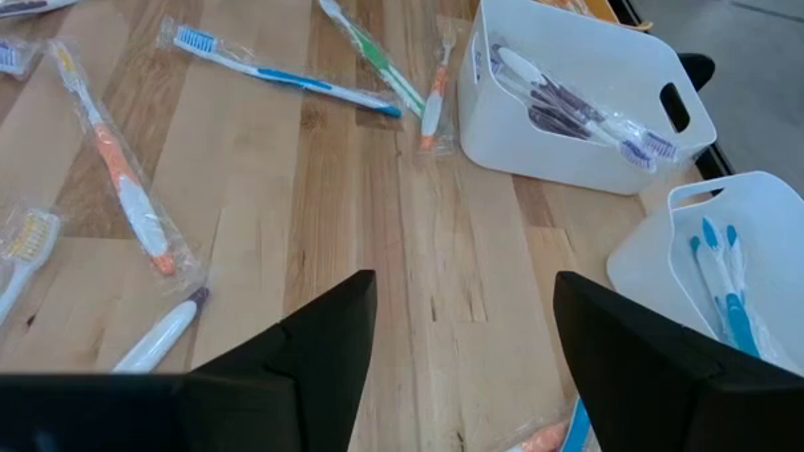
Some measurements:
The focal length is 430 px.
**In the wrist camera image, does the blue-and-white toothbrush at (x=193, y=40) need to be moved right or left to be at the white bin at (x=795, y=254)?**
Right

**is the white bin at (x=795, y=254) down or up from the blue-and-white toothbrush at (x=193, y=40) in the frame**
Down

